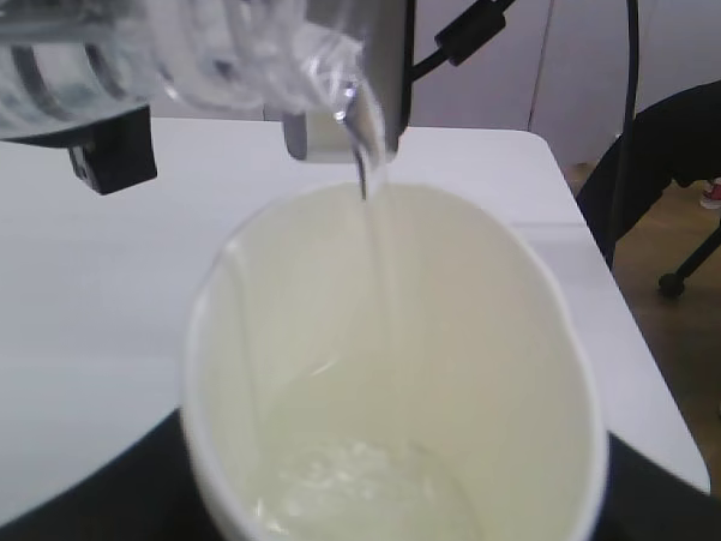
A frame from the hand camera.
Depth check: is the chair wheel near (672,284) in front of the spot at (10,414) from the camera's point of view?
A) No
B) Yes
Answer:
A
